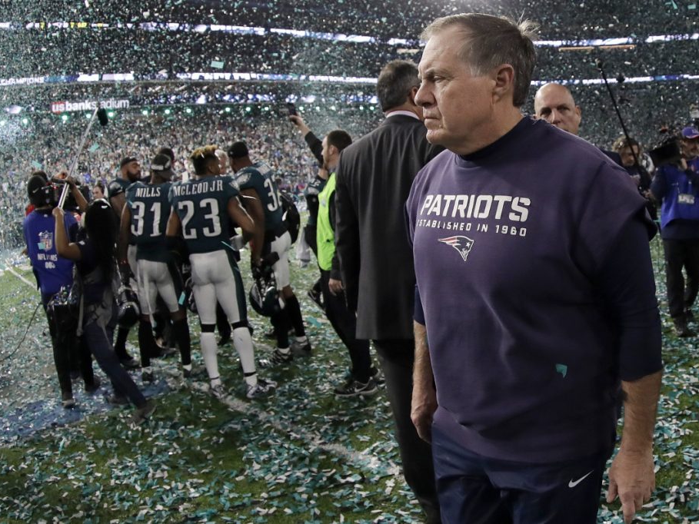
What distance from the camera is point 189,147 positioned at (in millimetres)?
27582

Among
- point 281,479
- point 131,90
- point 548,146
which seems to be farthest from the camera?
point 131,90

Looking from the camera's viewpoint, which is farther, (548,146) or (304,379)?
(304,379)

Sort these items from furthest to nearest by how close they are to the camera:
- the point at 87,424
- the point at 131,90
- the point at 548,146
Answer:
1. the point at 131,90
2. the point at 87,424
3. the point at 548,146

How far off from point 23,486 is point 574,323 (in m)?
3.96

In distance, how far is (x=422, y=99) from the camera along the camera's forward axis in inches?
67.4

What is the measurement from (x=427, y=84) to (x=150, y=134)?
27.5 m

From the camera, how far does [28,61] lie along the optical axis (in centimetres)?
1346

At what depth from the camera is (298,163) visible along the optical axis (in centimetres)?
2944

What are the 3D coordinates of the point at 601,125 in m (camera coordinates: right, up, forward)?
(13.29, 7.19, 36.07)

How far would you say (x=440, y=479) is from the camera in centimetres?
183

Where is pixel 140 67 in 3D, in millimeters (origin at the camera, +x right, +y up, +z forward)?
(-6825, 6364, 22718)

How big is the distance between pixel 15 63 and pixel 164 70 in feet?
39.5

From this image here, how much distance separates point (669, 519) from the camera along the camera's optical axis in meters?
3.15

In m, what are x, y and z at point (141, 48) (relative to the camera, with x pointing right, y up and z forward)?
(-6.42, 6.60, 21.52)

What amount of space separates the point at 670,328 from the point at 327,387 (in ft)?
10.9

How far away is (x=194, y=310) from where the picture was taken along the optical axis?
5869 mm

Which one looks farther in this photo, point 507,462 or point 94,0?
point 94,0

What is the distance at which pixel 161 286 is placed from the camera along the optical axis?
6.22 metres

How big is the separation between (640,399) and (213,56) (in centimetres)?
2646

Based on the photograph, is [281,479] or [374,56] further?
[374,56]

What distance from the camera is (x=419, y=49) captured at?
30.3 metres

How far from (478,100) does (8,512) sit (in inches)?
148
